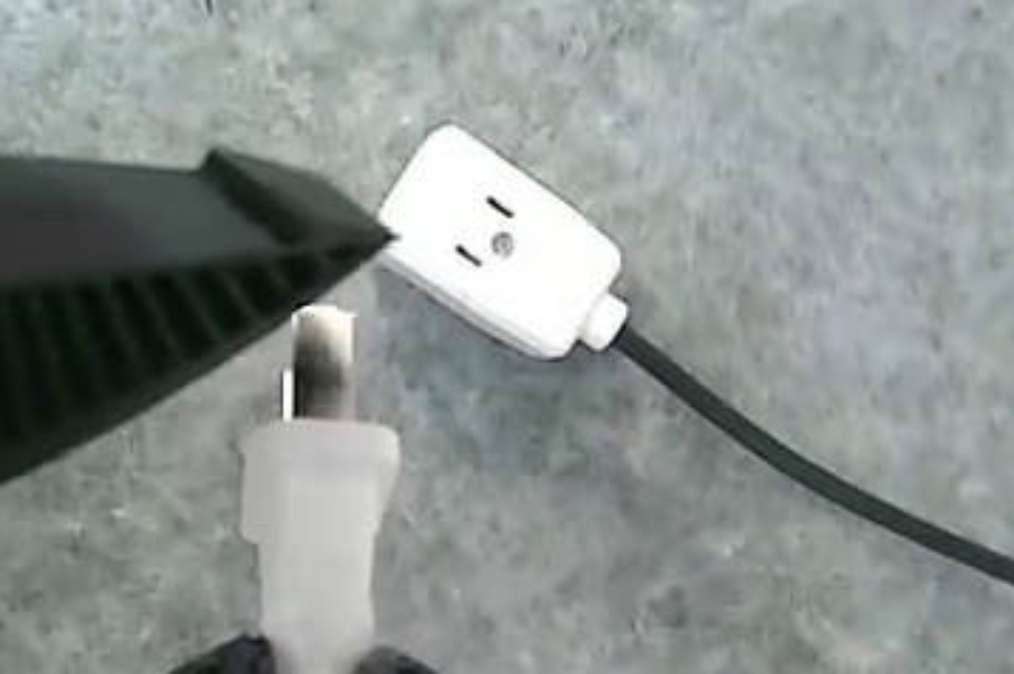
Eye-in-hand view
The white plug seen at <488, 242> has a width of 1.3 inches.
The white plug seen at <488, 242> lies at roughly 11.0 inches from the camera.
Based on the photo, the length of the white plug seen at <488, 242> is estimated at 2.3 inches.
